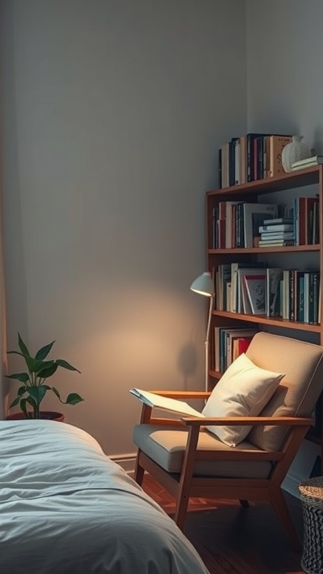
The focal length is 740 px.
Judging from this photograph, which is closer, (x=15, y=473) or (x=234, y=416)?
(x=15, y=473)

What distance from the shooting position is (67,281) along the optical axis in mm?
4207

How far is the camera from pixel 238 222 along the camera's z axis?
4.07 meters

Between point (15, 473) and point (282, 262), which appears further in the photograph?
point (282, 262)

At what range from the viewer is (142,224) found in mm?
4344

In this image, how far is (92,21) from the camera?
4.20m

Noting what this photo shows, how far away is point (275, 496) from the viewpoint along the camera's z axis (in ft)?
10.3

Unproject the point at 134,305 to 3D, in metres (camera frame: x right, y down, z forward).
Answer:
(-0.16, 0.11, 4.34)

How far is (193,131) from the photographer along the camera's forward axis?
14.6ft

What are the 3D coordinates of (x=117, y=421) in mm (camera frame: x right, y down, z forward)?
(-258, 785, 4323)

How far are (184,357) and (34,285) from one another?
3.28 ft

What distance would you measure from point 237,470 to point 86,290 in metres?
1.54

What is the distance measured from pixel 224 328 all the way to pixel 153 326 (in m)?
0.42

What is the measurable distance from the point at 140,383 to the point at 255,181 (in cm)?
138

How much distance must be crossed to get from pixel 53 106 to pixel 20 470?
2.51 metres

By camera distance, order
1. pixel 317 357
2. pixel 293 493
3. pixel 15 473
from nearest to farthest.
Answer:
pixel 15 473, pixel 317 357, pixel 293 493

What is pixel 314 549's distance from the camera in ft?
9.55

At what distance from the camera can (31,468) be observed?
220 centimetres

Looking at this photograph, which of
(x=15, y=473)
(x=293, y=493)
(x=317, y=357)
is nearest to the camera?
(x=15, y=473)

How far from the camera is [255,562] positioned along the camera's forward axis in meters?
3.06

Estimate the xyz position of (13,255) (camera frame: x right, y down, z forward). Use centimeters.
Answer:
(-82, -17, 411)

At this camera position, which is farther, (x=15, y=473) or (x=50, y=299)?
(x=50, y=299)

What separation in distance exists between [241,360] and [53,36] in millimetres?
2095
